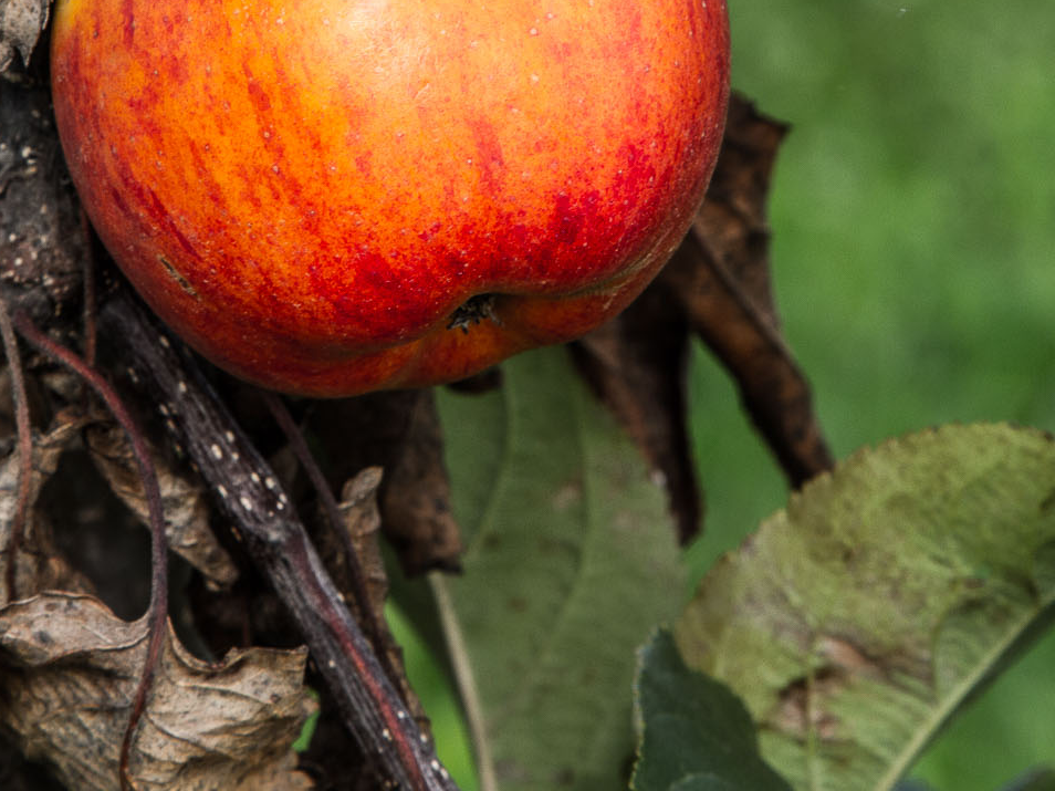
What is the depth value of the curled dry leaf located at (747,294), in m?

approx. 0.413 m

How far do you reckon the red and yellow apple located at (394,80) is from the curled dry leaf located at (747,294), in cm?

approx. 12.0 cm

